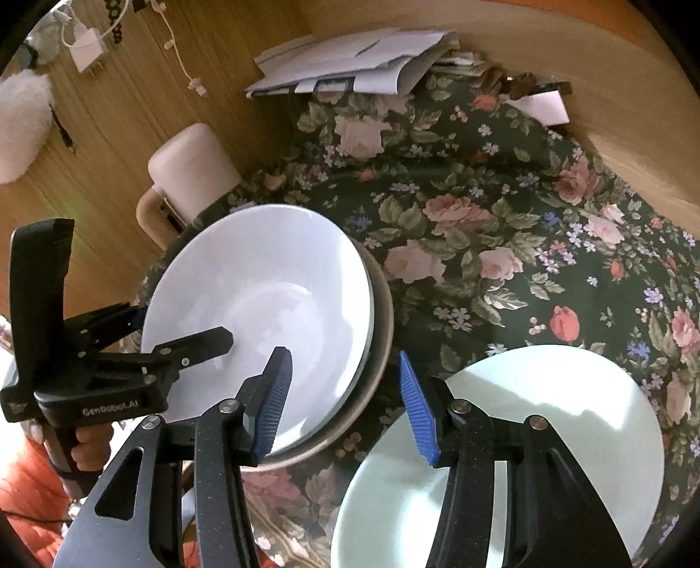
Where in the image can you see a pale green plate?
(583, 437)

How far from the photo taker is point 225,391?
0.153 meters

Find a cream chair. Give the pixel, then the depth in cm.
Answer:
[192,166], 20.7 cm

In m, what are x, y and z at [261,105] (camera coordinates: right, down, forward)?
(-0.107, -0.244, 0.286)

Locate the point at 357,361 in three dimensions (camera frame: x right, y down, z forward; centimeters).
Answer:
(0.6, 2.8, 10.4)

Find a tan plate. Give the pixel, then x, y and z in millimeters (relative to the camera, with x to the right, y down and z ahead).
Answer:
[380,341], at (17, 23, 119)

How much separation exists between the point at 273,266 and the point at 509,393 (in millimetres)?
159

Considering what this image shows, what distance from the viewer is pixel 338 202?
0.270m

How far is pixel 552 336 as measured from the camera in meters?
0.139

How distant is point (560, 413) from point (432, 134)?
0.777 ft

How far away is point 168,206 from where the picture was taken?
0.246 metres

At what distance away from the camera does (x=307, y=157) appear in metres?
0.297

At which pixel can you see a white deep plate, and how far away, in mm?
(262, 306), 176 mm

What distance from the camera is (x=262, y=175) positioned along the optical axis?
28.5cm

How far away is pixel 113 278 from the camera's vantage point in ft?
0.792

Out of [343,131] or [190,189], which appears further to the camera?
[343,131]

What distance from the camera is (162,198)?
222mm

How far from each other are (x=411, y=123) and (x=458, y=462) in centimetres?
24.9

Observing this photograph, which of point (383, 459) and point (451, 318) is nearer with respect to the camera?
point (383, 459)

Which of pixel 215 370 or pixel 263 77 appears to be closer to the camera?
pixel 215 370

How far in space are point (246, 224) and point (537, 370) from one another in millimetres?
188
